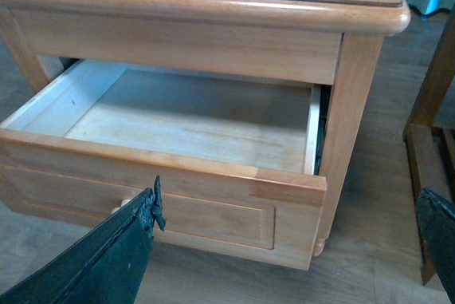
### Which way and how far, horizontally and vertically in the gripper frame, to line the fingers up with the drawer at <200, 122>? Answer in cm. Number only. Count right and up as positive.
-8.9, -15.9

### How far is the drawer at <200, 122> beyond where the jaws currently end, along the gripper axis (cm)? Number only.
32.6

